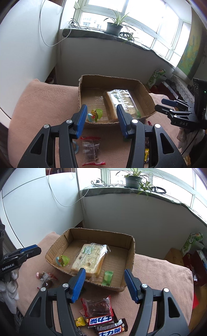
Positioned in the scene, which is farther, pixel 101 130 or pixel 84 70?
pixel 84 70

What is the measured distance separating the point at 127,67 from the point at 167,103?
0.645 meters

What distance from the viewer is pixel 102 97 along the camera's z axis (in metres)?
0.293

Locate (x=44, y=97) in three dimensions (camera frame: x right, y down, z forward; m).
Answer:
(-0.201, 0.041, 0.226)

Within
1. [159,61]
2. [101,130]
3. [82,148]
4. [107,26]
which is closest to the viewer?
[82,148]

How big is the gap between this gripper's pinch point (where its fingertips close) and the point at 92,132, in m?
0.116

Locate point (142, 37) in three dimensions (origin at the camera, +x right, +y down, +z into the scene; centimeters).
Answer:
(82.1, -99.6, 123.7)

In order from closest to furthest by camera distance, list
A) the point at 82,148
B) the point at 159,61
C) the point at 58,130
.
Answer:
the point at 58,130 < the point at 82,148 < the point at 159,61

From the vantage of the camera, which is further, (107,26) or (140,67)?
(140,67)

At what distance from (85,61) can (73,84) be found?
0.299m

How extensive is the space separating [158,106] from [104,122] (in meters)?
0.158

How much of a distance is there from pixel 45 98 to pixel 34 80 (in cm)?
14.6

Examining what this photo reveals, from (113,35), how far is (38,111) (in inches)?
29.03

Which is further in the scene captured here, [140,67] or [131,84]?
[140,67]

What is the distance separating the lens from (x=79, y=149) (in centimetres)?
14.7

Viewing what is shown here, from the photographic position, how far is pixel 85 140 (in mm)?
169

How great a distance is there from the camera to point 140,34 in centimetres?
119.9

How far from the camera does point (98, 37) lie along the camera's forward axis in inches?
21.48

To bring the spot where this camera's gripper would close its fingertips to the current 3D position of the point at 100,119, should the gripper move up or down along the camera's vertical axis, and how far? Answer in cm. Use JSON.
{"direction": "down", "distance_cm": 6.4}

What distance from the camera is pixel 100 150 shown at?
0.158 metres

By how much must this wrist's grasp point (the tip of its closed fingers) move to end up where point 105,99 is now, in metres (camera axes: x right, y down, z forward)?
(0.014, 0.014, 0.154)

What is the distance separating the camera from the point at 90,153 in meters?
0.129

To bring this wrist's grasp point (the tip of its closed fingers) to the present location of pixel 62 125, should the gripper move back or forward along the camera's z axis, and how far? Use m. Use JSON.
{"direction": "back", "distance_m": 0.062}

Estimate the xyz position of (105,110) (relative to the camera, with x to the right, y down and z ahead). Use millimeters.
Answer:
(10, 78, 255)

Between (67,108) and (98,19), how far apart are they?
1.409 m

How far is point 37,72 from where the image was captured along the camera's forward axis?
1.058 feet

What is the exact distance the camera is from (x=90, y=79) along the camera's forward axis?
0.933ft
